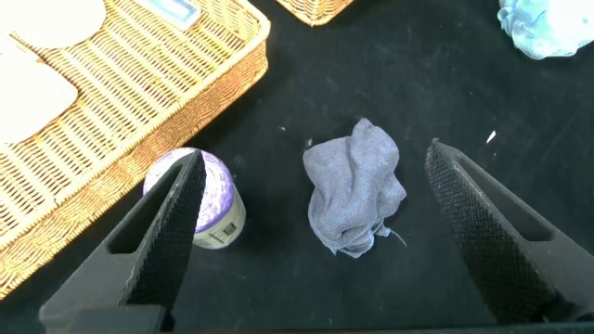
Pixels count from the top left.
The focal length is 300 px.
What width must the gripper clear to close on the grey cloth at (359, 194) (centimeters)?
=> About 9.5 centimeters.
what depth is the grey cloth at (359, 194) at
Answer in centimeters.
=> About 26.9 centimeters.
